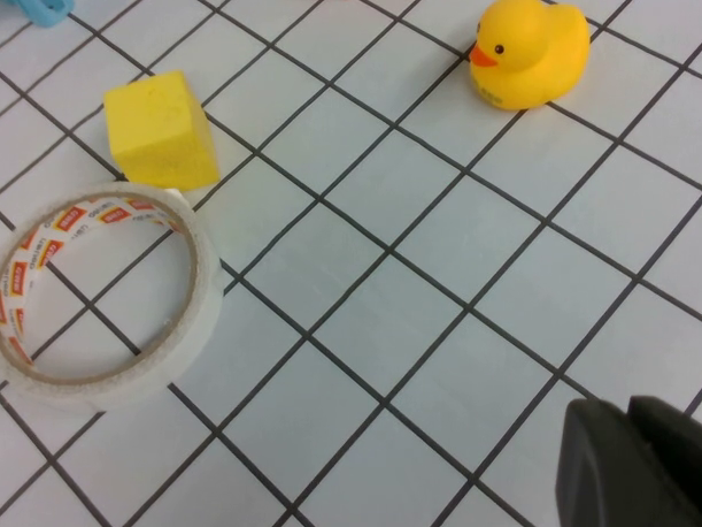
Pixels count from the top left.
* **larger camera distance the spot at pixel [274, 432] or the spot at pixel [463, 151]:** The spot at pixel [463, 151]
* **which farther the spot at pixel [309, 298] or the spot at pixel [633, 413]:** The spot at pixel [309, 298]
* **shallower of the spot at pixel [586, 432] and the spot at pixel [329, 428]:** The spot at pixel [586, 432]
* **camera depth of the spot at pixel [637, 383]:** 9 inches
* **direct distance the spot at pixel [274, 432]–the spot at pixel [309, 298]:** 2 inches
* **distance between the spot at pixel [637, 383] and the spot at pixel [586, 432]:** 6 inches
